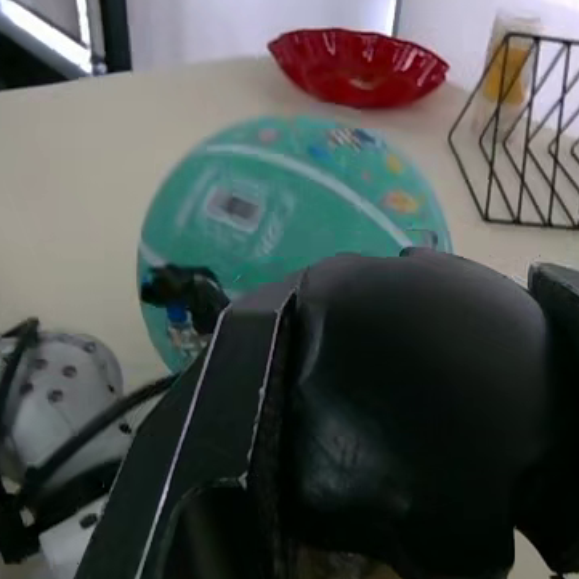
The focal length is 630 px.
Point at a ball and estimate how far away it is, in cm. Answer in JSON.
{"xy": [281, 193], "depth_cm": 28.3}
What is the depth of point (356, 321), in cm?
7.0
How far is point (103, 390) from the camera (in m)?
0.28
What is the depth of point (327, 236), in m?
0.28
